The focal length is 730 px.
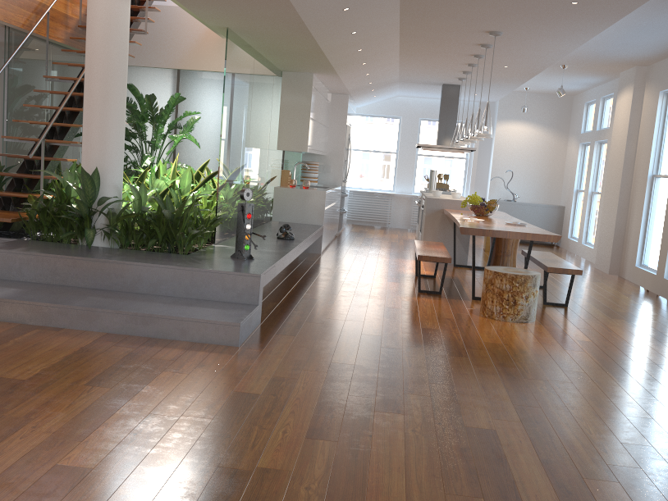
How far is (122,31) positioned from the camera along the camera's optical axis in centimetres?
568

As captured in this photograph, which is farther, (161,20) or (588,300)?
(161,20)

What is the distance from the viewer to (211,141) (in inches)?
394

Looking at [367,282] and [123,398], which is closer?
[123,398]

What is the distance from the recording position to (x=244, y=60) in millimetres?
7040

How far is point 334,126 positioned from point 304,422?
28.9ft

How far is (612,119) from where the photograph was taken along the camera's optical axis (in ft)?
35.1

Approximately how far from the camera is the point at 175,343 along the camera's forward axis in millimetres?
4478

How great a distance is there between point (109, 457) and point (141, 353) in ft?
4.81

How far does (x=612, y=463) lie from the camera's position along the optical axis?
3.15m

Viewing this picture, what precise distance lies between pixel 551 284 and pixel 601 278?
1311 millimetres

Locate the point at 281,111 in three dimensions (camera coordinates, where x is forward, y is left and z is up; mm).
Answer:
(9233, 662, 1758)

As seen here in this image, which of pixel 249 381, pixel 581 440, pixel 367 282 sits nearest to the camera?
pixel 581 440

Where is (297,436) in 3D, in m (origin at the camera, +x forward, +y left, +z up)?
(3.14, 0.16, -0.81)

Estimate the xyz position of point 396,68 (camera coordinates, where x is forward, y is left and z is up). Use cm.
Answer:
(996, -85, 248)

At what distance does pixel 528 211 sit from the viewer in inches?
518

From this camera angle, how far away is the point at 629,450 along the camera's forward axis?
3.32m

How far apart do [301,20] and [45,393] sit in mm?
3572

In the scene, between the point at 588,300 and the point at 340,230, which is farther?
the point at 340,230

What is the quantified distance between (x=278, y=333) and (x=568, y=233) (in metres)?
8.96

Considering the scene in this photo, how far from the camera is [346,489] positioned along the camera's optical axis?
8.76ft

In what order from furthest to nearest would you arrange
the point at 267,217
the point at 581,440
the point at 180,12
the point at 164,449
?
the point at 180,12 → the point at 267,217 → the point at 581,440 → the point at 164,449

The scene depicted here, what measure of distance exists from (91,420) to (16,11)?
551 centimetres
